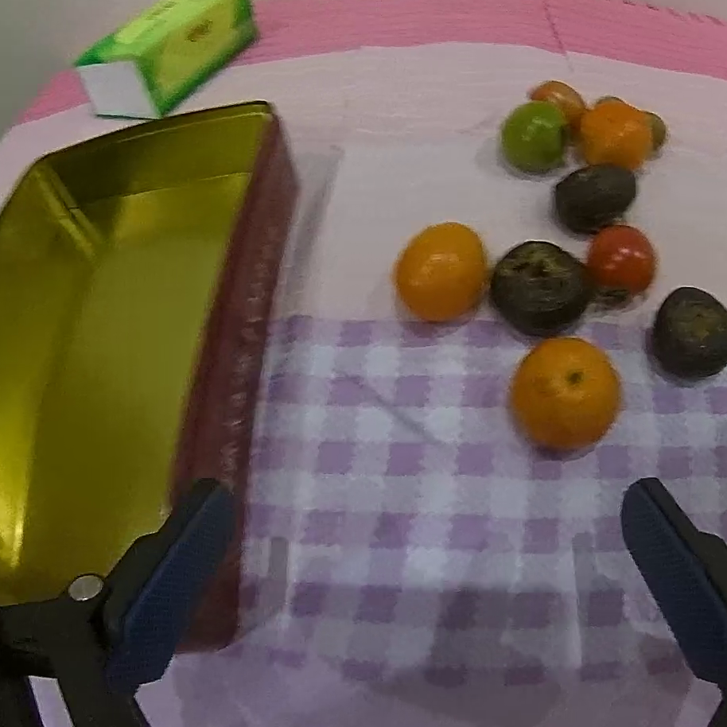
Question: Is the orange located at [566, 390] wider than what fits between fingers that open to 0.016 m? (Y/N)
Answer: Y

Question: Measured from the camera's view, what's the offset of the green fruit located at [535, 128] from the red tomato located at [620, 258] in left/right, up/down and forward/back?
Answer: left by 0.02 m, up by 0.07 m, forward by 0.03 m

